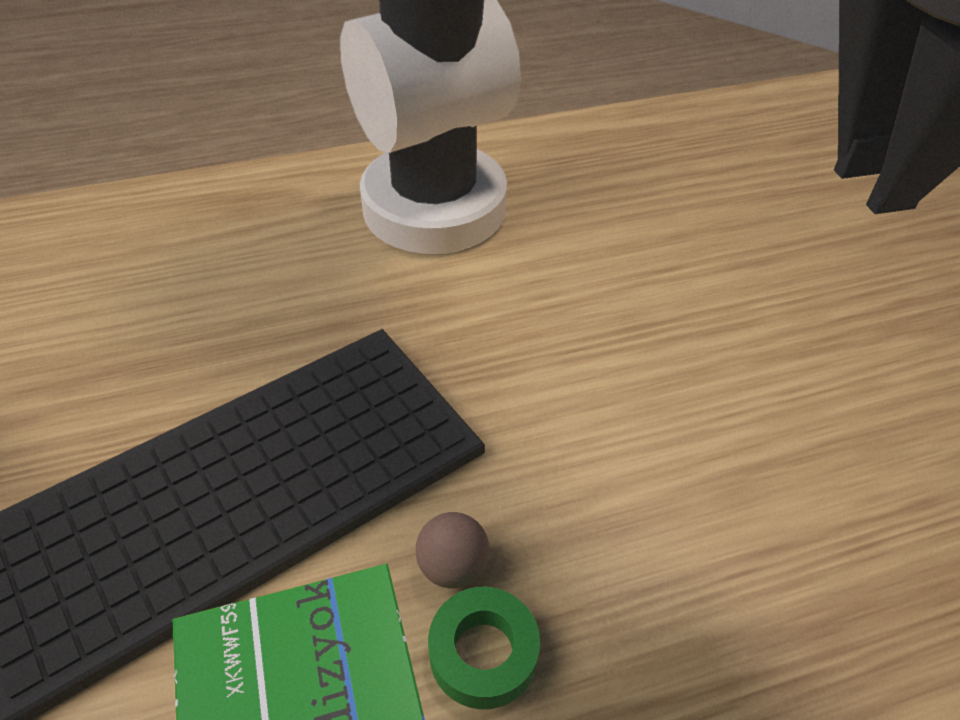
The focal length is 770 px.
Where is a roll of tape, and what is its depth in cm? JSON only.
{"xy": [472, 679], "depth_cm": 39.8}
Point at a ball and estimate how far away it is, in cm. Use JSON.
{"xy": [452, 550], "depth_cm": 42.3}
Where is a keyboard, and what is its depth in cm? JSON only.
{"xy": [211, 514], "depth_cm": 46.3}
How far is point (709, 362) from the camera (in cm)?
57.4
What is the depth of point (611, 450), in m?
0.519
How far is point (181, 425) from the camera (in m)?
0.511
